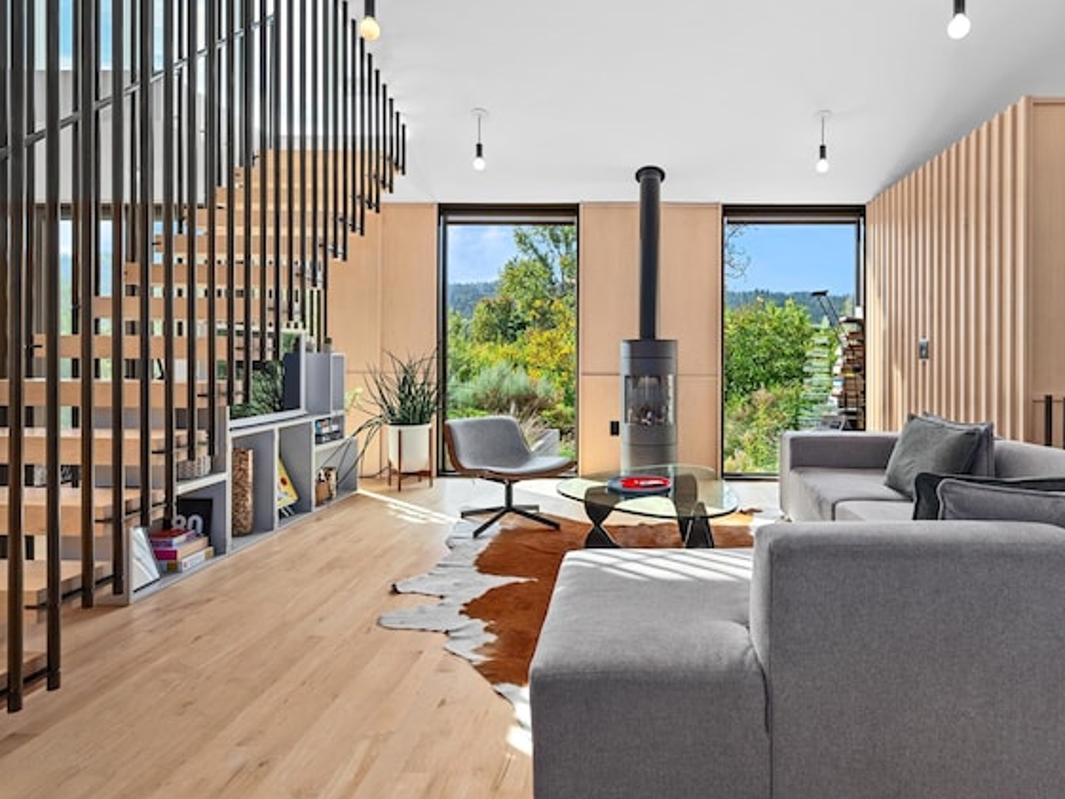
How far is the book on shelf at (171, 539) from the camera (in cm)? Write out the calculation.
Edges: (150, 542), (197, 535)
Actual size ≈ 22.2 cm
Size in the image = √((197 - 150)² + (542 - 535)²) = 48 px
Focal length ≈ 810 px
Depth = focal length × actual size / size in the image = 810 × 22.2 / 48 = 374.6 cm
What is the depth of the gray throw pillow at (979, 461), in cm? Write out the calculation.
Edges: (923, 416), (994, 475)
Actual size ≈ 41.4 cm
Size in the image = √((994 - 923)² + (475 - 416)²) = 92 px
Depth = focal length × actual size / size in the image = 810 × 41.4 / 92 = 364.5 cm
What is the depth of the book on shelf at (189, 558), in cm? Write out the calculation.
Edges: (158, 567), (214, 555)
Actual size ≈ 27.1 cm
Size in the image = √((214 - 158)² + (567 - 555)²) = 57 px
Depth = focal length × actual size / size in the image = 810 × 27.1 / 57 = 385.1 cm
